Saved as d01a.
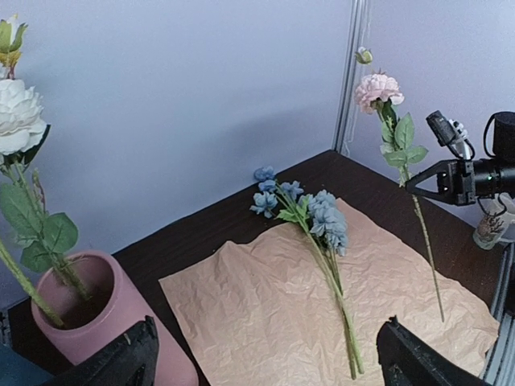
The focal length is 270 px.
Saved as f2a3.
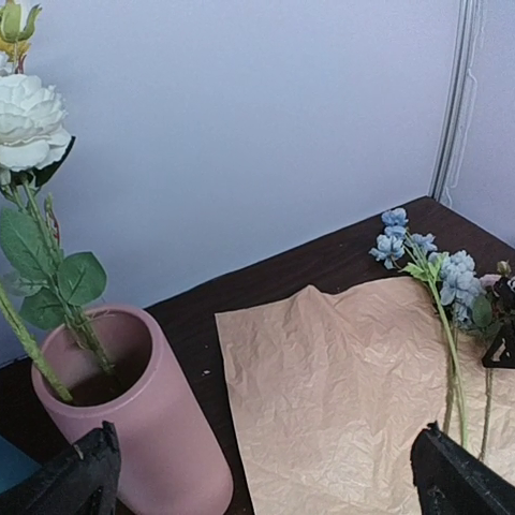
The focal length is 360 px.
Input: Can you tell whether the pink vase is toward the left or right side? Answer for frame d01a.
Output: left
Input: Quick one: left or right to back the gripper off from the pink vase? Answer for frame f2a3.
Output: right
